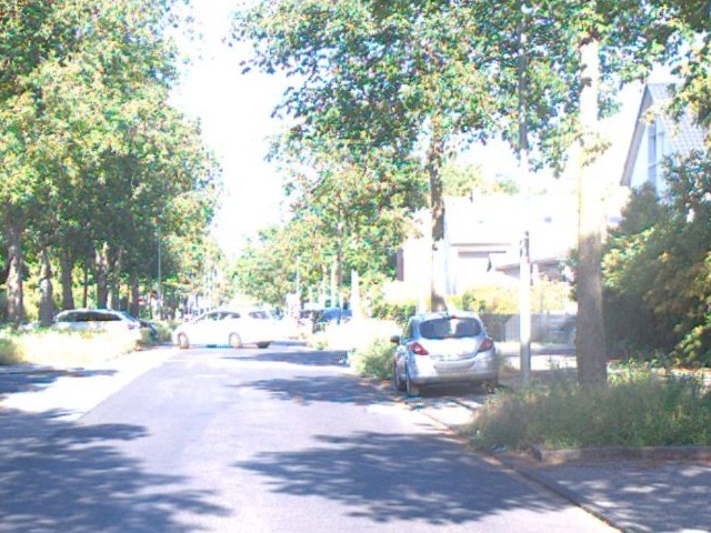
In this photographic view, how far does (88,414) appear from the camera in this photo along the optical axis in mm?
26598

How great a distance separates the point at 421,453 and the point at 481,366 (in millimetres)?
13067

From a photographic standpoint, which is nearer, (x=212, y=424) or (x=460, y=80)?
(x=212, y=424)

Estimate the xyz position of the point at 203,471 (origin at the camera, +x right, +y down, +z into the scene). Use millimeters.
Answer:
(-1414, 1827, 16726)

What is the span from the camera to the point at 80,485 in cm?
1581

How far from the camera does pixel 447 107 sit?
1547 inches

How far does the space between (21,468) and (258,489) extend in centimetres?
356

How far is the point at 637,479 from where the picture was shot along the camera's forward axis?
1678cm

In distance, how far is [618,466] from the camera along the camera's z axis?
704 inches

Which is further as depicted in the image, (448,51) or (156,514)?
(448,51)

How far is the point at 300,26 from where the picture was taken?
3736cm

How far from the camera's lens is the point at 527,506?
14.6 m

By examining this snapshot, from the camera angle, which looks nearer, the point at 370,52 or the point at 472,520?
the point at 472,520

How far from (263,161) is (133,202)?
19.9ft

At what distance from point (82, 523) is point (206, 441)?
7.56 metres

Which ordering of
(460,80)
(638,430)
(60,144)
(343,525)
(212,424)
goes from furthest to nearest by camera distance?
(60,144) > (460,80) > (212,424) > (638,430) > (343,525)

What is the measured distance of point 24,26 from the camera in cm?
3089

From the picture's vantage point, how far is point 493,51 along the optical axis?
38056 mm

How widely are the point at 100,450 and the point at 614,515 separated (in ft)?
24.2

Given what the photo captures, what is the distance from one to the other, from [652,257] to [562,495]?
26.8m

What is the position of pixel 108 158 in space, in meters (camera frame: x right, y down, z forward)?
(-8.04, -3.34, 58.23)

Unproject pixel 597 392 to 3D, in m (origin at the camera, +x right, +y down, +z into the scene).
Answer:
(2.74, 1.37, 20.37)

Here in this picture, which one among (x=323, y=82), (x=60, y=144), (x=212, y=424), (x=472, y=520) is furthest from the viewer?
(x=60, y=144)
